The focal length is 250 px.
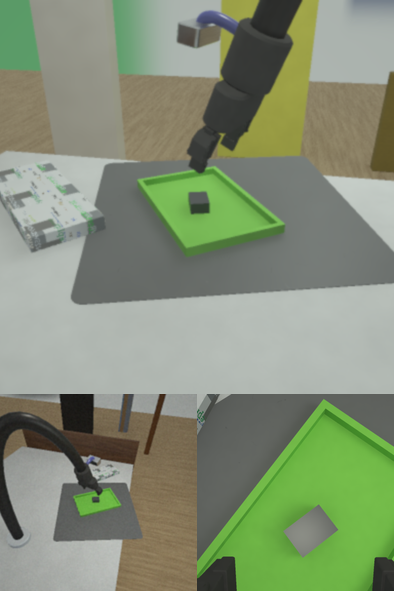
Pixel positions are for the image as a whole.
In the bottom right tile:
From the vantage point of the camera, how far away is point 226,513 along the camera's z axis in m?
0.23

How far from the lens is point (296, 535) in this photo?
211mm

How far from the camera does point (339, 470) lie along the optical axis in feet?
0.78

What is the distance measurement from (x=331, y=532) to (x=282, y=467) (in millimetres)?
77

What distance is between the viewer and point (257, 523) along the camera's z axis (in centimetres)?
23.0

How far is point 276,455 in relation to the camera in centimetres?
24.5

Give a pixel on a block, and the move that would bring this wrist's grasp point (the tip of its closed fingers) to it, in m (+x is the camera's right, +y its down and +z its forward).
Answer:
(310,531), offset (0.008, -0.012, 0.075)

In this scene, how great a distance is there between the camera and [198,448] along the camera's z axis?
0.807ft

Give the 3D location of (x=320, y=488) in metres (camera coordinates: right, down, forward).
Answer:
(0.024, -0.004, 0.236)

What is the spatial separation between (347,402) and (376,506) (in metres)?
0.11

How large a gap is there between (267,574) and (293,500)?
0.07 metres

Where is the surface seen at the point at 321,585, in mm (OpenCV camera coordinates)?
(24, 83, 220)

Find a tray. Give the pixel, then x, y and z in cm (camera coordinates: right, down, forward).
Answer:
(350, 493), at (5.2, 0.1, 23.5)

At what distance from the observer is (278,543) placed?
227 mm

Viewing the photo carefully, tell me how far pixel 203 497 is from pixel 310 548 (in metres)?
0.11

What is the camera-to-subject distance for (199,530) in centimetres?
23.2
